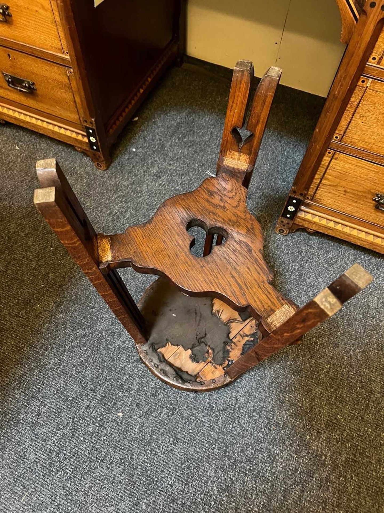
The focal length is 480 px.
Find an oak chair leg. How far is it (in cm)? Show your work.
Pixel: (84, 244)
Opposite edges: (37, 163), (143, 343)
Size in pixels = √((143 − 37)² + (343 − 163)²) = 209 px
True size ≈ 34.0 cm
Depth = focal length × true size ÷ size in pixels = 480 × 34.0 ÷ 209 = 78.1 cm
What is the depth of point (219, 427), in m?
1.160
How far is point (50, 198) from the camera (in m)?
0.686
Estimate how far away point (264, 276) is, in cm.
84.5
